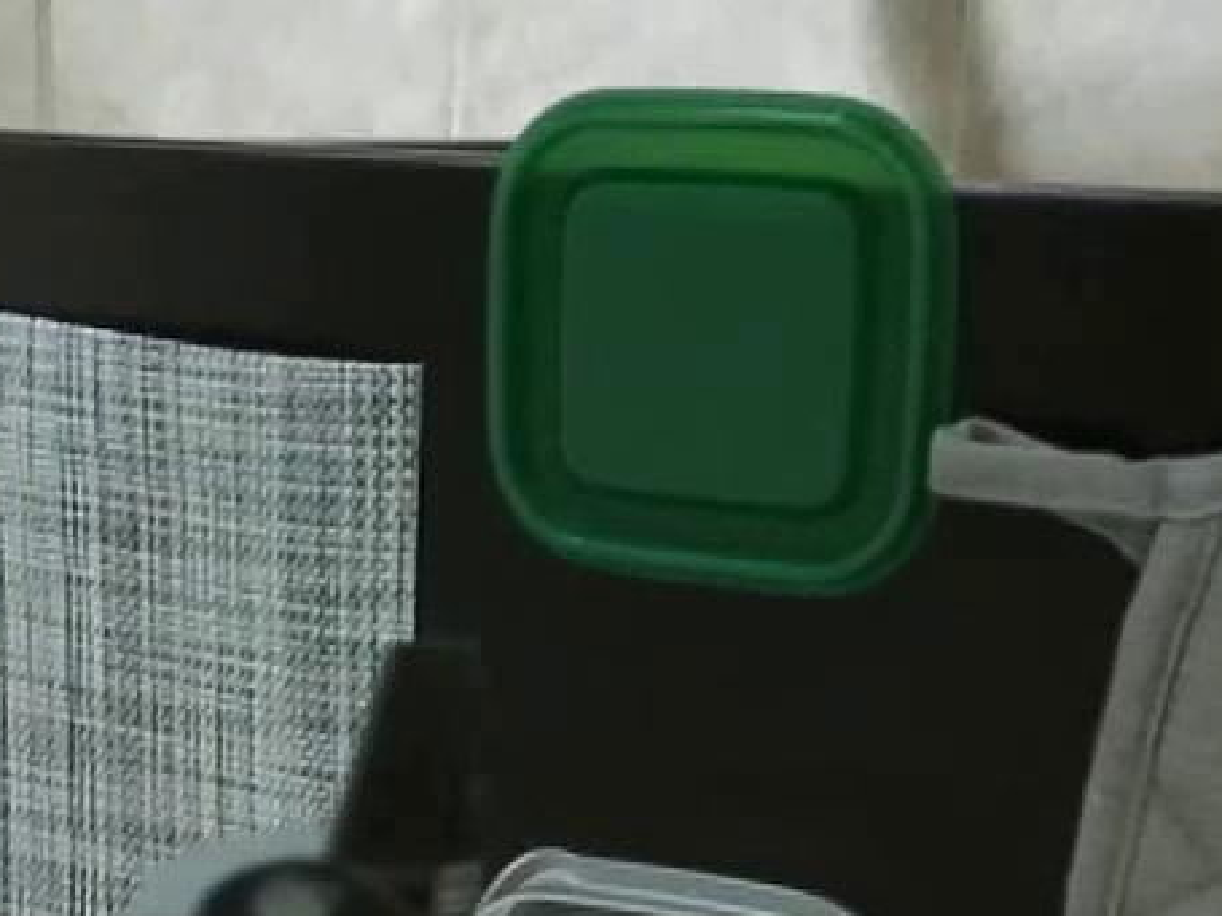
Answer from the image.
2 in of clearance, enough for the green lid? (Y/N) Answer: N.
How far does the green lid lie from the point of view of this shot? Answer: 13.9 in.
